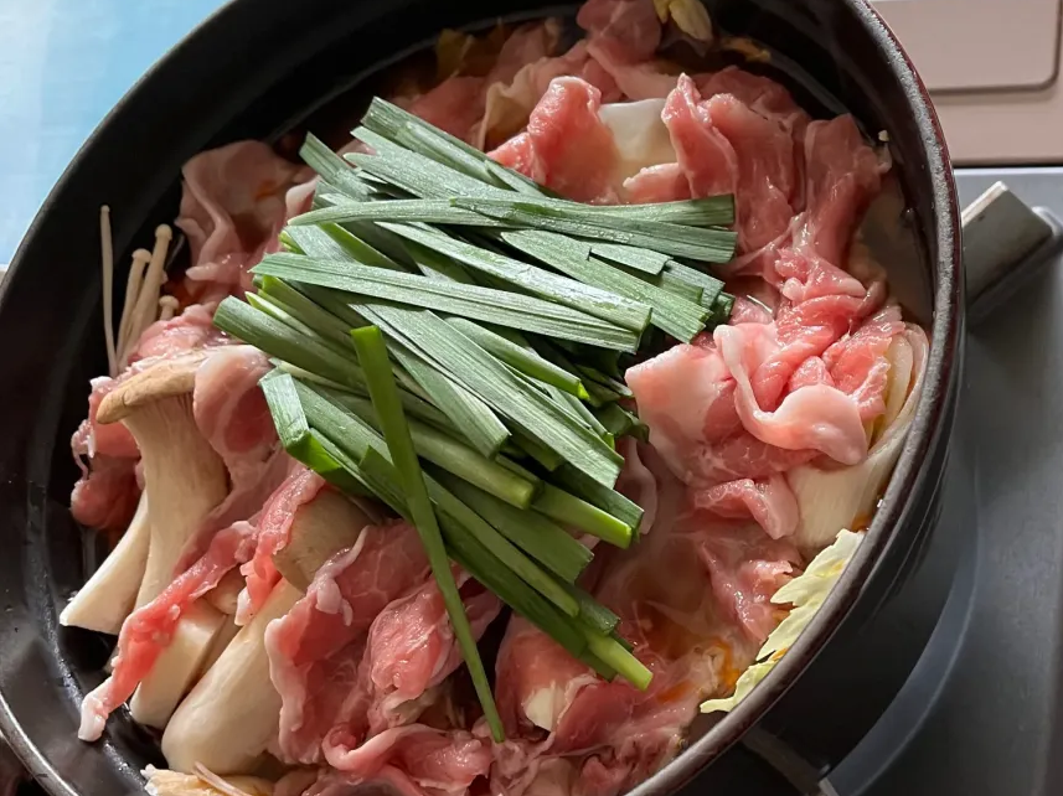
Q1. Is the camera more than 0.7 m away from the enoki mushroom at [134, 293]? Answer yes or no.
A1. No.

